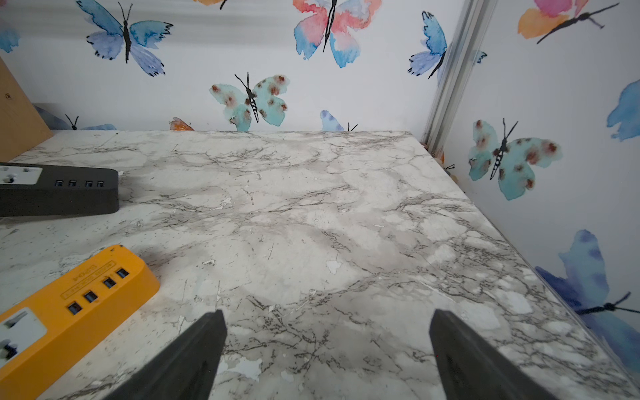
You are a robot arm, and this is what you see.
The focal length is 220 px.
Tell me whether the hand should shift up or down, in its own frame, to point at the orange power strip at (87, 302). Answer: down
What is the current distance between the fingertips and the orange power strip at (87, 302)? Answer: 188 millimetres
